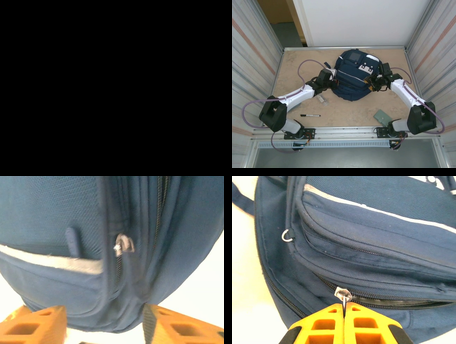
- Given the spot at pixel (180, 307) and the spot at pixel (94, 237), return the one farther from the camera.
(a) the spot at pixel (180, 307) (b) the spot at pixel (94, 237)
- a
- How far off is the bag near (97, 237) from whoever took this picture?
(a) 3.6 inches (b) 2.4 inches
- a
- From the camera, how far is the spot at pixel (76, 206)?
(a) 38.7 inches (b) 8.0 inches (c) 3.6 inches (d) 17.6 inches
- c
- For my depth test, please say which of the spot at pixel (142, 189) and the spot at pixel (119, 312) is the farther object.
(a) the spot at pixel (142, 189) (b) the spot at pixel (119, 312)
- b
